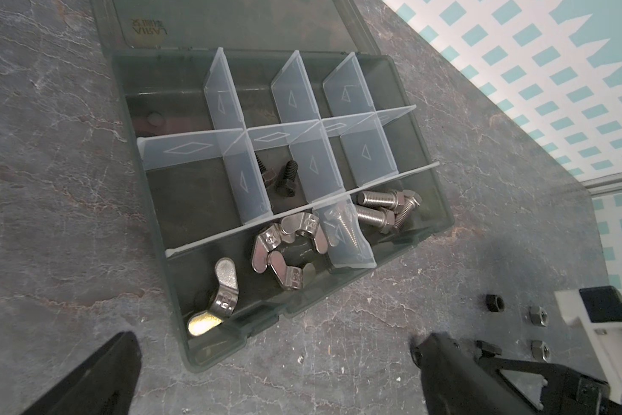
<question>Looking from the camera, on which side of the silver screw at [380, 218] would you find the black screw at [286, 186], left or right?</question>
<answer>left</answer>
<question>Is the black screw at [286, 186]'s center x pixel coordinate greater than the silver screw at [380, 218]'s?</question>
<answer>no</answer>
